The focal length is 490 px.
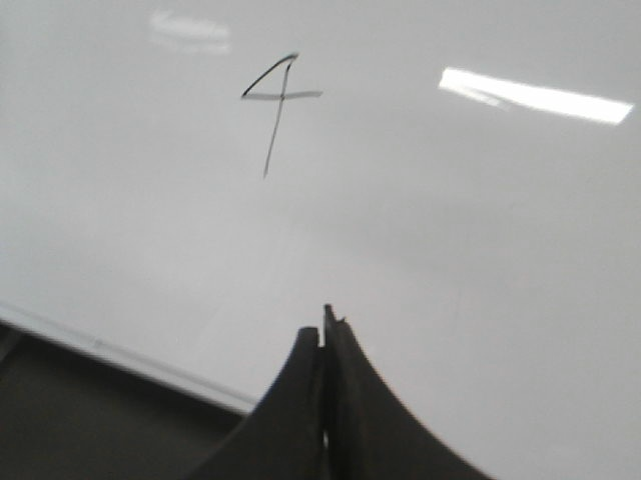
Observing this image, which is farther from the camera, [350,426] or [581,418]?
[581,418]

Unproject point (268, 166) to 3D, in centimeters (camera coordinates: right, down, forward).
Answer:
(-4.4, -5.6, 44.2)

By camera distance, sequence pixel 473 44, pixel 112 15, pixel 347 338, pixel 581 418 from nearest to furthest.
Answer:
pixel 347 338 → pixel 473 44 → pixel 581 418 → pixel 112 15

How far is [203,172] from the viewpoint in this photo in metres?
0.461

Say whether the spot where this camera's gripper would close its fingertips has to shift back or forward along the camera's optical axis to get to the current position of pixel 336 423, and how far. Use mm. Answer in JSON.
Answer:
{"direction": "back", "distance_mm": 33}

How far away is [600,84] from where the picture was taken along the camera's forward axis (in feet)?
1.166

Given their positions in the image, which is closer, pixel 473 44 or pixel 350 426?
pixel 350 426

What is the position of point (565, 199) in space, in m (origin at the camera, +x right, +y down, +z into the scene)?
(0.188, -0.022, 0.377)

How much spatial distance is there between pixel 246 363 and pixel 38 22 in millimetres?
384

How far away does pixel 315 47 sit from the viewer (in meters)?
0.410

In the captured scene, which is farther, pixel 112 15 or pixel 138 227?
pixel 138 227

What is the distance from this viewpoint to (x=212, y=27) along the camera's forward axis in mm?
431

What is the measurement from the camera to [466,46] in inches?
14.81

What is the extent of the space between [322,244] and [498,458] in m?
0.242

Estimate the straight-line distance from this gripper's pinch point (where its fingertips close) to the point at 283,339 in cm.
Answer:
36.8

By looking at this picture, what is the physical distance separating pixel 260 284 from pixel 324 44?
0.222 metres

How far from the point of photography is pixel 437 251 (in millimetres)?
414

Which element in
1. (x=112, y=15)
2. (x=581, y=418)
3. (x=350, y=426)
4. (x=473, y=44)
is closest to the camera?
(x=350, y=426)

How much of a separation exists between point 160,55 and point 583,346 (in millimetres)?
434

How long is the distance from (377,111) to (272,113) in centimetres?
9.2

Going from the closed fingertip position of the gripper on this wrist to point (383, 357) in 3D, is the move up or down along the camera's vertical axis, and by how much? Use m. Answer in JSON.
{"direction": "down", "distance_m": 0.085}

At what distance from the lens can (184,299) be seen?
498mm

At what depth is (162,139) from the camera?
465 mm

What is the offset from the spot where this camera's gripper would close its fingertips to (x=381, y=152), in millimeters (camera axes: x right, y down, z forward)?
(50, -95, 294)

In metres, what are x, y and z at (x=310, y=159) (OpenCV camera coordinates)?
(-0.006, -0.060, 0.429)

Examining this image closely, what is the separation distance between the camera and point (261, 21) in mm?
419

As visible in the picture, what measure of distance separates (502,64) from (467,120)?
0.046 metres
